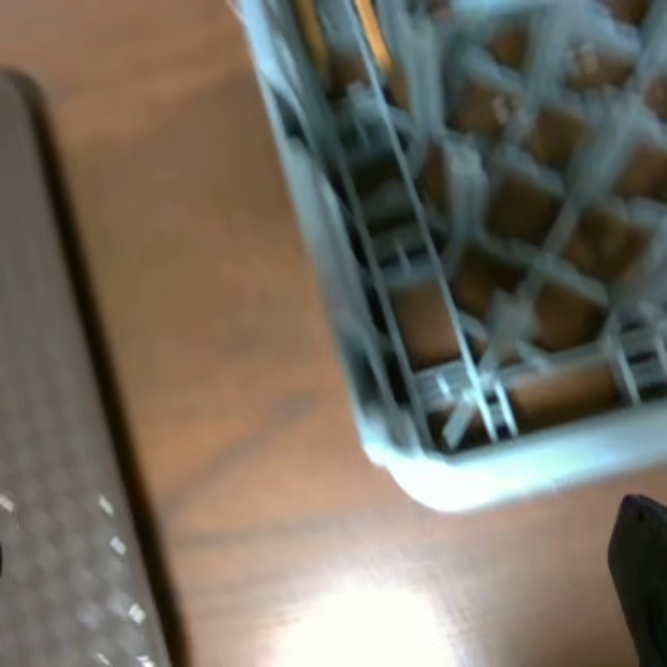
Measured from the fingertips, the dishwasher rack near (593, 173) is 24.8 cm away.
